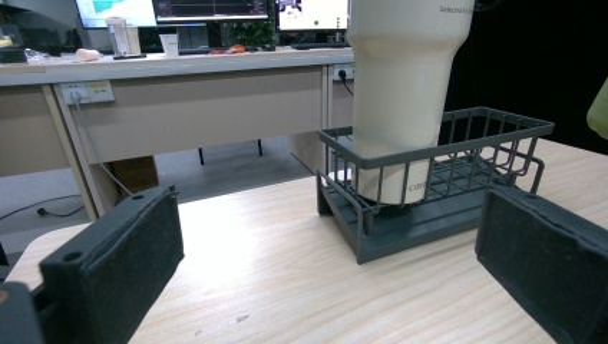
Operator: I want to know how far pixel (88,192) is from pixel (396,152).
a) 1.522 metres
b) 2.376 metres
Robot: a
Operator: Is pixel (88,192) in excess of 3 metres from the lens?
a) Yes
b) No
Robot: b
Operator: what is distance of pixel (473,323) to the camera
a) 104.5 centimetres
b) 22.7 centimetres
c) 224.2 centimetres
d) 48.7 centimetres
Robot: b
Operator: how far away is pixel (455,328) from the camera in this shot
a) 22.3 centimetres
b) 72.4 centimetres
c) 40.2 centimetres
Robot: a
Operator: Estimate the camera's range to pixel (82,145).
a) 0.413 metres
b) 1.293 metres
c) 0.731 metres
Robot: b
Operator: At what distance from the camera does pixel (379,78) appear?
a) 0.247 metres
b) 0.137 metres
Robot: a
